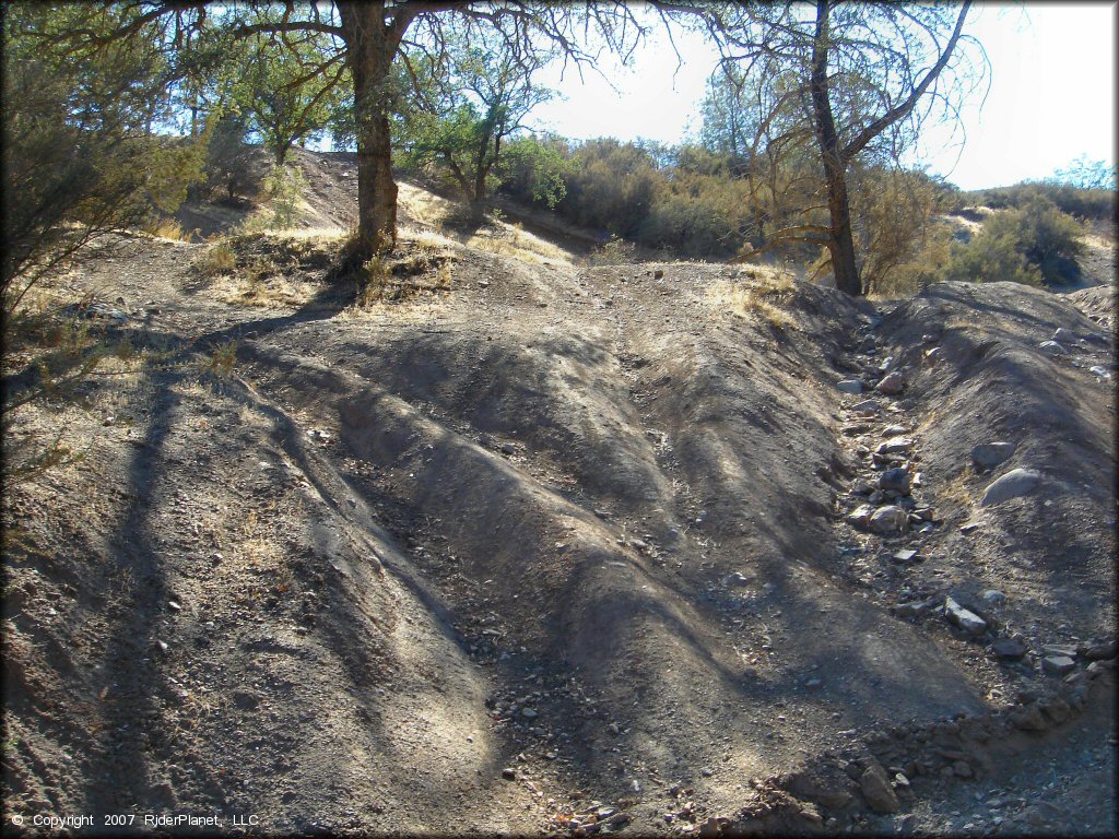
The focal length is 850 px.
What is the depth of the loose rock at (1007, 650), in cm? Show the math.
Edge pixels: (992, 650), (1027, 650)
Actual span ≈ 19.9 cm
Span in pixels = 1027 - 992 = 35 px
Depth = focal length × actual span / span in pixels = 850 × 19.9 / 35 = 483.3 cm
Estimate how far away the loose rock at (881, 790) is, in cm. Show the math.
Edge pixels: (867, 760), (890, 813)
Actual span ≈ 27.3 cm
Span in pixels = √((890 - 867)² + (813 - 760)²) = 58 px
Depth = focal length × actual span / span in pixels = 850 × 27.3 / 58 = 400.1 cm
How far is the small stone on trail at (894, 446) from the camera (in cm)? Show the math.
Edge pixels: (877, 446), (913, 444)
Actual span ≈ 29.6 cm
Span in pixels = √((913 - 877)² + (446 - 444)²) = 36 px
Depth = focal length × actual span / span in pixels = 850 × 29.6 / 36 = 698.9 cm
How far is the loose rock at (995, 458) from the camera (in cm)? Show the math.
Edge pixels: (970, 458), (1015, 448)
Actual span ≈ 34.1 cm
Span in pixels = √((1015 - 970)² + (458 - 448)²) = 46 px
Depth = focal length × actual span / span in pixels = 850 × 34.1 / 46 = 630.1 cm
